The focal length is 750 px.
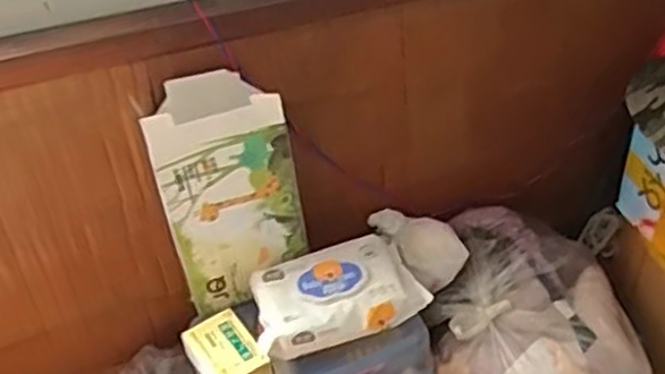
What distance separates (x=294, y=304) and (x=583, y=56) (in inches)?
21.99

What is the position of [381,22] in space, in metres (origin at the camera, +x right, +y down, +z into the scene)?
(0.065, -0.216, 0.972)

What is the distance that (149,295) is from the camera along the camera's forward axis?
1.078m

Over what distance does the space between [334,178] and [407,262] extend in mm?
163

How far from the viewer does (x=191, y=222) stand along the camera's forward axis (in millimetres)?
952

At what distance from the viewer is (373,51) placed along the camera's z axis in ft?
3.268

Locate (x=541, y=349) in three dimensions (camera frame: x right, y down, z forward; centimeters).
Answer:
(27.4, 21.4, 97.3)

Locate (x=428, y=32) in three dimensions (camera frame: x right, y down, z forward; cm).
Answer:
(13.0, -21.0, 100.0)

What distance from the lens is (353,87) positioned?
102.5 centimetres

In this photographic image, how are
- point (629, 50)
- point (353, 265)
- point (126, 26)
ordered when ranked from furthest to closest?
1. point (629, 50)
2. point (353, 265)
3. point (126, 26)

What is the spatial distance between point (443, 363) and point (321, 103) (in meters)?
0.396

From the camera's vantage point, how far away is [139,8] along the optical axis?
36.67 inches

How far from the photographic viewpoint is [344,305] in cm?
95.6

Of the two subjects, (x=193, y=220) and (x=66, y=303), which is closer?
(x=193, y=220)

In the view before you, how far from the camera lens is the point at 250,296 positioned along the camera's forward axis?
3.421 ft

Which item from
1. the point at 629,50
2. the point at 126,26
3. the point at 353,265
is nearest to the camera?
the point at 126,26

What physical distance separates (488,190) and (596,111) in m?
0.210

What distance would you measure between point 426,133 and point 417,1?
0.682ft

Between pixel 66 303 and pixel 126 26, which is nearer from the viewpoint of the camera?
pixel 126 26

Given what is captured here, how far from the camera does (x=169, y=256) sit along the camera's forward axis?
3.445 feet

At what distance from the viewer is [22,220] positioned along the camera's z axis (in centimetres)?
96.2

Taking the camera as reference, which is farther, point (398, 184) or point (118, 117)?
point (398, 184)

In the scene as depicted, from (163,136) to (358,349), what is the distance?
1.227ft
